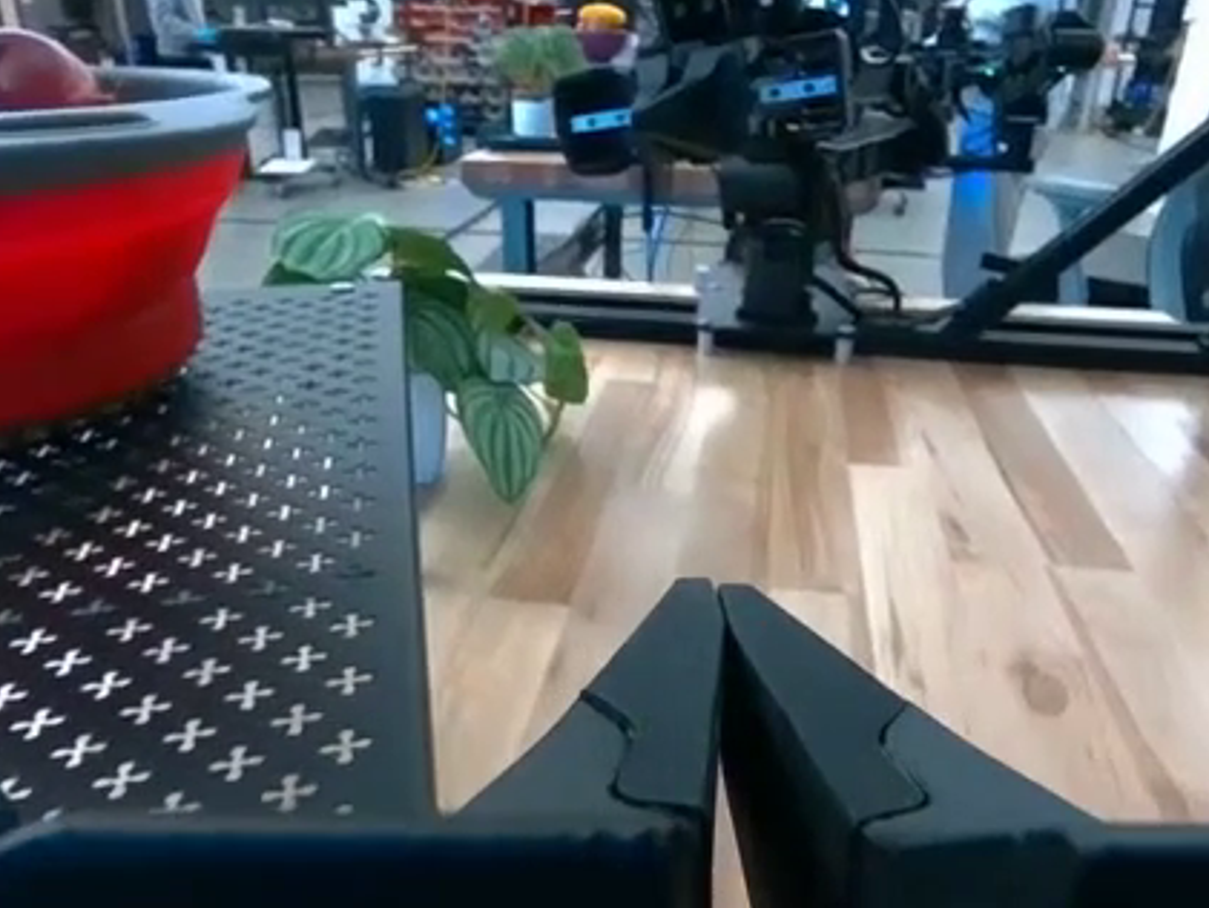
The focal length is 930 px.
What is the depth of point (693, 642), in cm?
8.9
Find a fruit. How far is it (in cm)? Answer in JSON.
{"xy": [12, 70], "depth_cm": 28.6}
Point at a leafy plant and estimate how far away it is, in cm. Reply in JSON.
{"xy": [535, 50], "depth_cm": 215.2}
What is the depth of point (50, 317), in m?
0.22
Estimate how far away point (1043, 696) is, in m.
0.35
